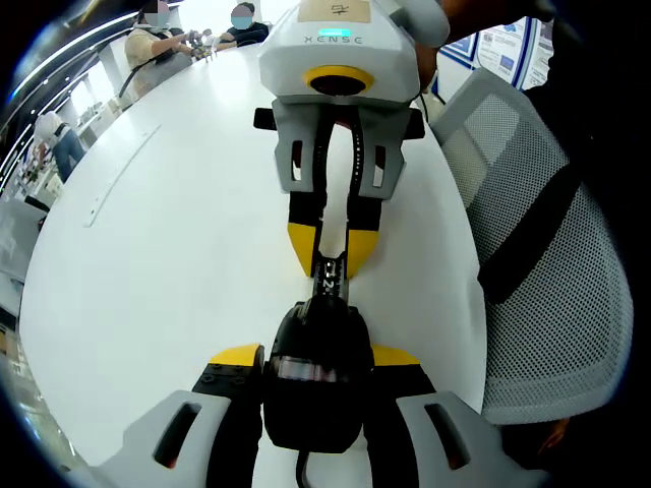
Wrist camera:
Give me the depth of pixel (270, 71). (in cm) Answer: 6.9cm
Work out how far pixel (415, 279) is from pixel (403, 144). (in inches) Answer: 7.9in
